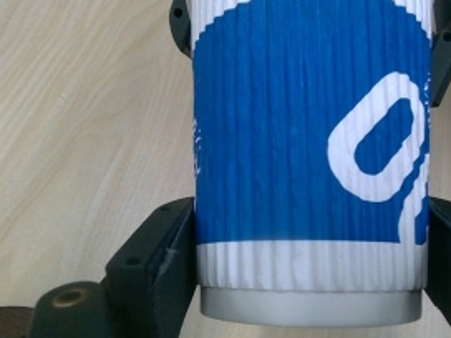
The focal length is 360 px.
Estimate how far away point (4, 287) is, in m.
0.182
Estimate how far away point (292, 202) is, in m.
0.074
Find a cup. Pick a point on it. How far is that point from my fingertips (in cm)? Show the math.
Where the fingertips would meet: at (304, 222), depth ≈ 11.4 cm
Cup: at (312, 149), depth ≈ 7.4 cm
Ahead = object depth - fingertip depth = 7.4 - 11.4 = -4.0 cm
Right of the fingertips ≈ -0.2 cm
Down from the fingertips ≈ -1.8 cm
Distance = √(ahead² + right² + down²) = √((-4.0)² + (-0.2)² + (-1.8)²) = 4.4 cm
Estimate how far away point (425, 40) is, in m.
0.081
